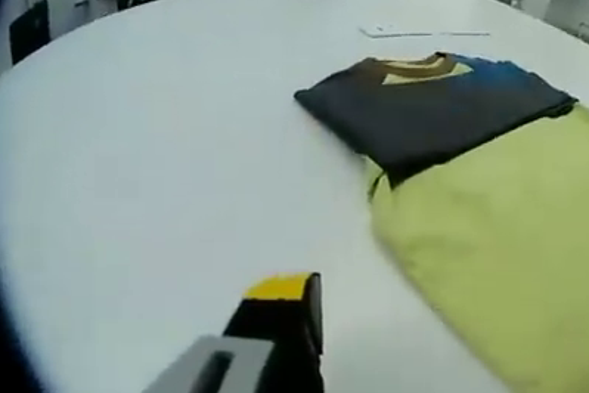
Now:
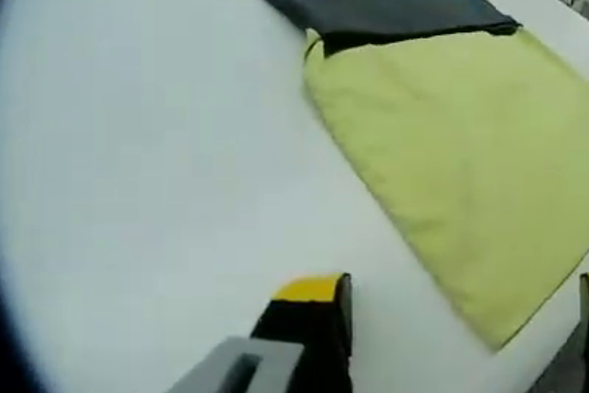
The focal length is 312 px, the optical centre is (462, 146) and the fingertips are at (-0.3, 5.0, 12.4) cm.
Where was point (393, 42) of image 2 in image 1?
[457, 155]
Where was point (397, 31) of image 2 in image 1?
[460, 143]
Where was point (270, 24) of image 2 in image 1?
[316, 140]
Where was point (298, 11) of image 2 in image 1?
[348, 128]
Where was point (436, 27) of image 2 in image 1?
[496, 126]
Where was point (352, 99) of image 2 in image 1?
[430, 249]
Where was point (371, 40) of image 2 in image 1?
[435, 160]
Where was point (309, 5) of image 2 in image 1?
[359, 119]
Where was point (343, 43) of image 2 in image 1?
[407, 170]
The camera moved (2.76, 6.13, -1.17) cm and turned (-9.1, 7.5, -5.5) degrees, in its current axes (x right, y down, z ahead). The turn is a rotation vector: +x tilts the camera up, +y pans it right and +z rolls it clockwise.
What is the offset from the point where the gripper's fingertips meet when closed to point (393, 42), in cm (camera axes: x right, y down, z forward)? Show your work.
In image 1: (457, 155)
Lens distortion: too large to triangulate
Depth ≈ 27.8 cm
Right of the camera ≈ -6.5 cm
Down from the camera ≈ -9.8 cm
Offset = (right, down, depth) - fingertips = (-6.5, -9.8, 27.8) - (-0.3, 5.0, 12.4) = (-6.2, -14.8, 15.4) cm
Would closing now pinch that exact spot? no
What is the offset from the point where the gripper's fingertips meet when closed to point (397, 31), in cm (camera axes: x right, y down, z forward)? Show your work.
In image 1: (460, 143)
Lens distortion: too large to triangulate
Depth ≈ 27.8 cm
Right of the camera ≈ -6.1 cm
Down from the camera ≈ -10.9 cm
Offset = (right, down, depth) - fingertips = (-6.1, -10.9, 27.8) - (-0.3, 5.0, 12.4) = (-5.8, -15.9, 15.4) cm
Would closing now pinch that exact spot? no
